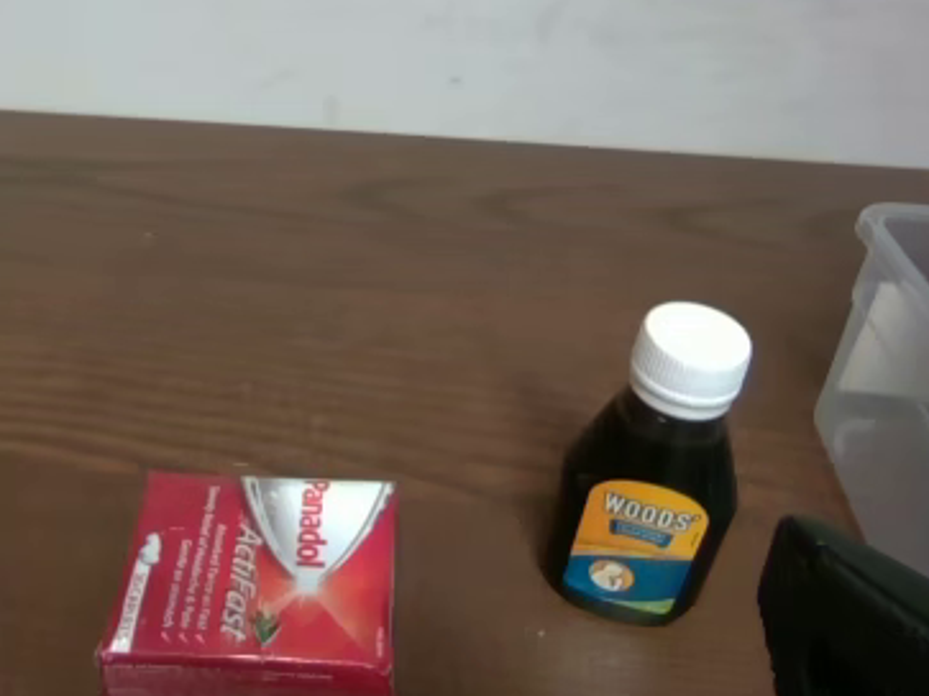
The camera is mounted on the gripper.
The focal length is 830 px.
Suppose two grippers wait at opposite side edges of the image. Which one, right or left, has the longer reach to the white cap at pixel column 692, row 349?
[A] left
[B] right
[A] left
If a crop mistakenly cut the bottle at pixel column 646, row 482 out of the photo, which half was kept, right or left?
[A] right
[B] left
[B] left
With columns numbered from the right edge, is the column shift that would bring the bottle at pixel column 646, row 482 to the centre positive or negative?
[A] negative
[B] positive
[B] positive
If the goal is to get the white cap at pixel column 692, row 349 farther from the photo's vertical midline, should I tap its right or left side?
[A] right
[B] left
[B] left
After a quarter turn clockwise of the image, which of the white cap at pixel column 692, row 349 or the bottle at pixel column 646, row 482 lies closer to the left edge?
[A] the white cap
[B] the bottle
[B] the bottle
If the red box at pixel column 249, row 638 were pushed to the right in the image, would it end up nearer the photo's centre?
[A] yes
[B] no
[A] yes
